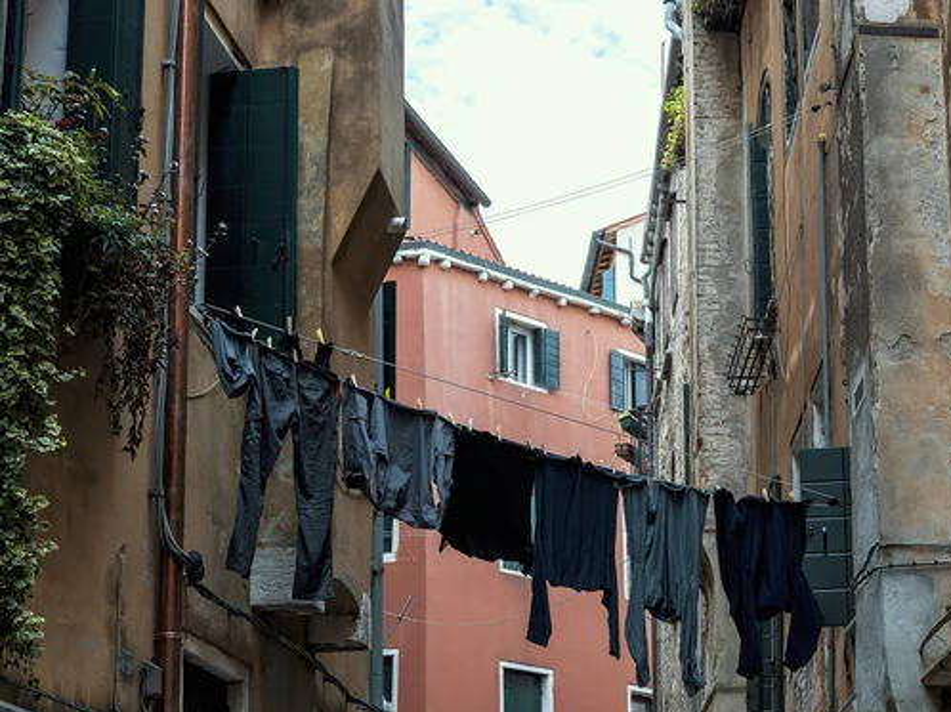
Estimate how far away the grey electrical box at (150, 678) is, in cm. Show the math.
Opposite edges: (149, 660), (152, 699)
True span ~ 19.4 cm
Span in pixels = sqrt((152 - 149)**2 + (699 - 660)**2) = 39 px
Focal length ~ 2020 px
Distance = focal length * true span / span in pixels = 2020 * 19.4 / 39 = 1004.8 cm
